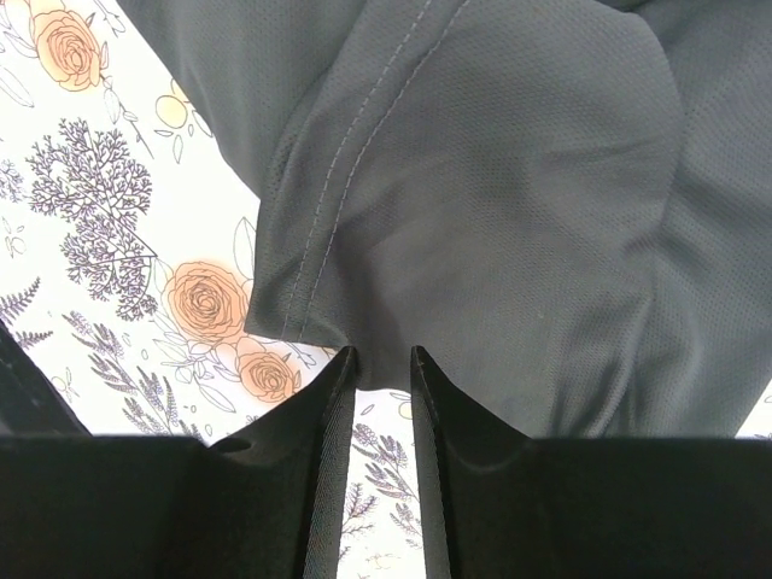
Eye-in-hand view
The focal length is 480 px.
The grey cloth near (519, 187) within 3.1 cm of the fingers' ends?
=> No.
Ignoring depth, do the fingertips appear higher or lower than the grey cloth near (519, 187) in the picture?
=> Lower.
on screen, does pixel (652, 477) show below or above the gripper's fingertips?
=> Below.
